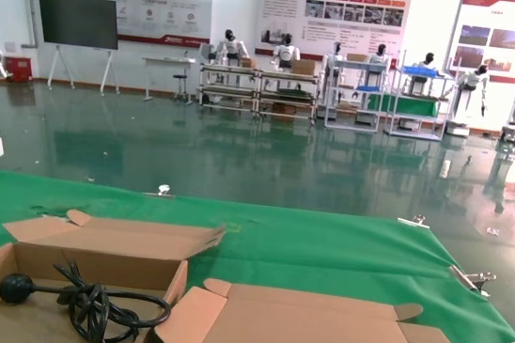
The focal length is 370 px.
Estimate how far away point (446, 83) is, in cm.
627.6
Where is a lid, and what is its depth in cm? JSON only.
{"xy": [123, 237], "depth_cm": 64.1}
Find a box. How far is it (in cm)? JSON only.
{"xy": [27, 340], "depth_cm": 40.2}
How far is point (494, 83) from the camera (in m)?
6.277
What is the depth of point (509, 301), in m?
2.223
